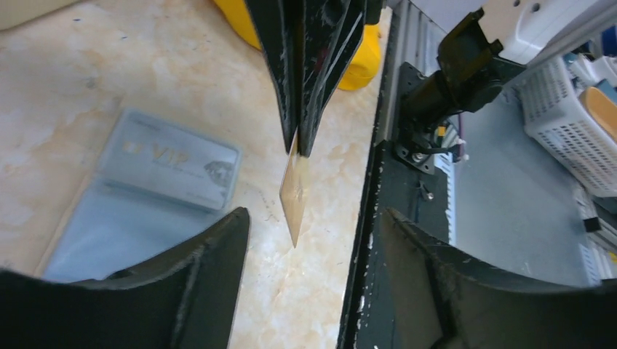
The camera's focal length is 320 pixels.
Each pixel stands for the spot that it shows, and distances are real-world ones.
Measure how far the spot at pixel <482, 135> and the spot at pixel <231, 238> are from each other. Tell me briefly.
Looks like 56.3 cm.
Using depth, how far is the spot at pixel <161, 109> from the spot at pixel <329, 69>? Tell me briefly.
Straight line: 18.0 cm.
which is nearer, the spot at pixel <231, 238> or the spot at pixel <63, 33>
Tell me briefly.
the spot at pixel <231, 238>
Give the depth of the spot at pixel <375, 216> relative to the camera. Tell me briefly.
Around 34.4 cm.
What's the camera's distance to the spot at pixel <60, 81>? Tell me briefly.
The spot at pixel <60, 81> sits about 23.2 cm away.
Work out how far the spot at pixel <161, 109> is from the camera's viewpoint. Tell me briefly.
Around 26.6 cm.
